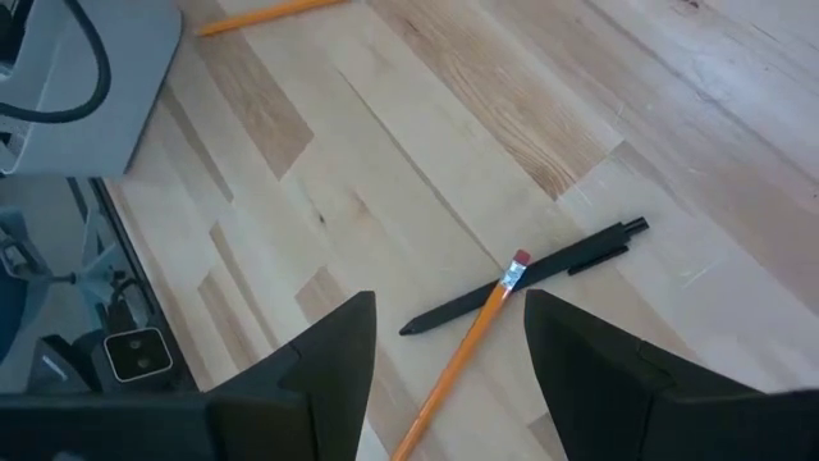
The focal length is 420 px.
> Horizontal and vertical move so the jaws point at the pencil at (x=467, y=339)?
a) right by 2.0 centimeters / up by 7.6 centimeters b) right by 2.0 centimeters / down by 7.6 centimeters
b
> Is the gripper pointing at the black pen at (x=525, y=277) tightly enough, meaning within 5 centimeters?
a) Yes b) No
b
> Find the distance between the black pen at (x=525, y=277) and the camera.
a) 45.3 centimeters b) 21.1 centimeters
b
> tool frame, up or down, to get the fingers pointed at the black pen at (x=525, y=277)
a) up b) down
b
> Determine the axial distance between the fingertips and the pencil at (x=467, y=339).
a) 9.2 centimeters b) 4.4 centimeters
a
